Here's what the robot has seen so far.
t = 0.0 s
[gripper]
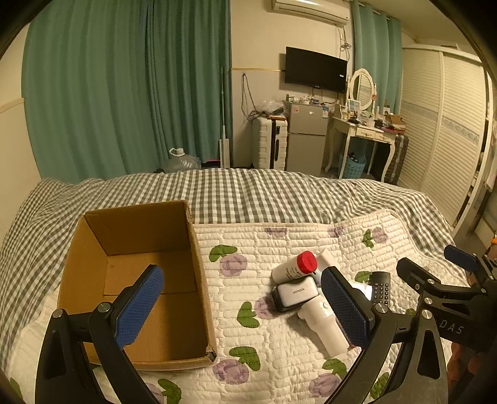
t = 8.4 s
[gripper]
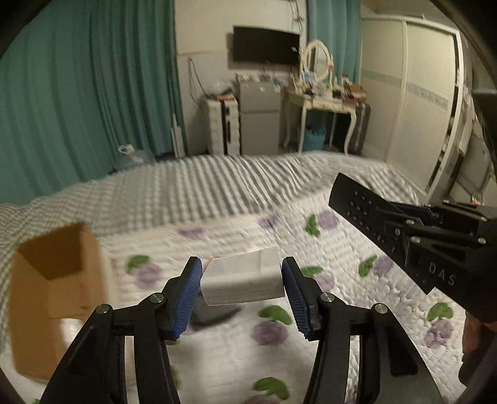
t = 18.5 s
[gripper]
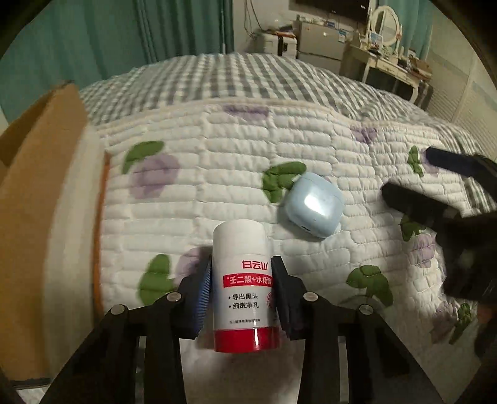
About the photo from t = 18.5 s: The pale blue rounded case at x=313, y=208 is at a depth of 14 centimeters.
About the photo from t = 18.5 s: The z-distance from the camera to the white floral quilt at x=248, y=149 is 16 centimeters.
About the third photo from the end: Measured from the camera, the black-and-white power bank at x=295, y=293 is 27 centimeters away.
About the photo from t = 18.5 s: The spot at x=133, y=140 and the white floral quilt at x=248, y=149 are 12 centimeters apart.
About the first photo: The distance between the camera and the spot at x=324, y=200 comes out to 46 centimeters.
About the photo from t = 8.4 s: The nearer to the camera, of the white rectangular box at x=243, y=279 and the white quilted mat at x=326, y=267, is the white rectangular box.
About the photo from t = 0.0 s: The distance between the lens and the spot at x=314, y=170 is 189 centimeters.
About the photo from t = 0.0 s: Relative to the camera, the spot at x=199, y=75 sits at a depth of 162 centimeters.
